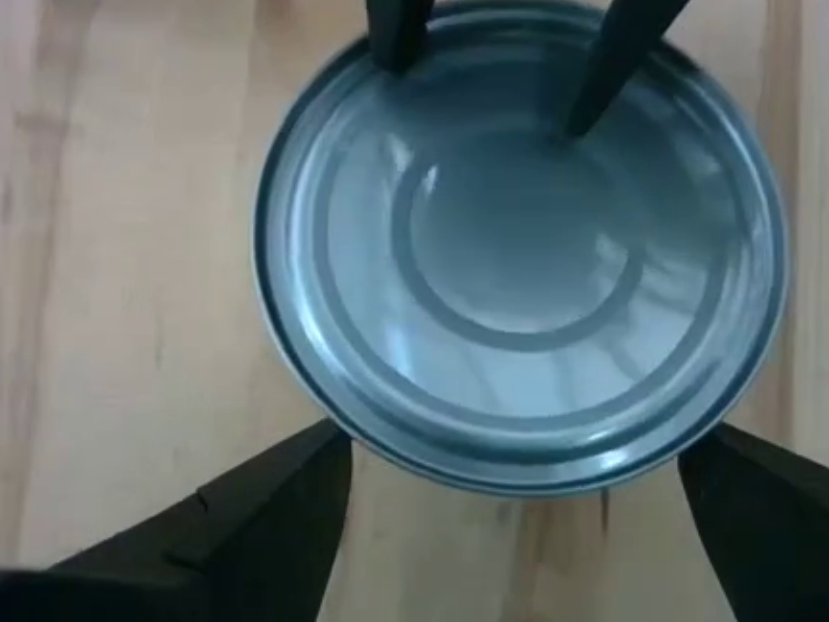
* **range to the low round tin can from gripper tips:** 2.8 cm.
